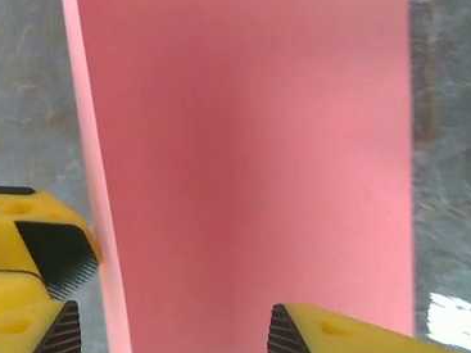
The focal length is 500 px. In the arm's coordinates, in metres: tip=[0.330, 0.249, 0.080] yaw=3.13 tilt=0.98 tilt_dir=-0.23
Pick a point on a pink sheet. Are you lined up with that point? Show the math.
Pink sheet: at (238, 48)
Spot straight below the gripper: (376, 234)
Gap right in the image ≈ -0.051 m
Gap up in the image ≈ 0.042 m
Image right, in the arm's axes = (cos(yaw), sin(yaw)) = (cos(3.13), sin(3.13)) = (-1.000, 0.012)
Image up, in the arm's axes = (-sin(yaw), cos(yaw)) = (-0.012, -1.000)
Move = gap right × image right + gap up × image up = -0.051 × (-1.000, 0.012) + 0.042 × (-0.012, -1.000) = (0.050, -0.043) m
New position = tip + move = (0.330, 0.249) + (0.050, -0.043) = (0.380, 0.206) m
Length of the move = √(0.050² + (-0.043)²) = 0.066 m
Lined up (within 0.02 m)? 0.066 ≥ 0.02, so no
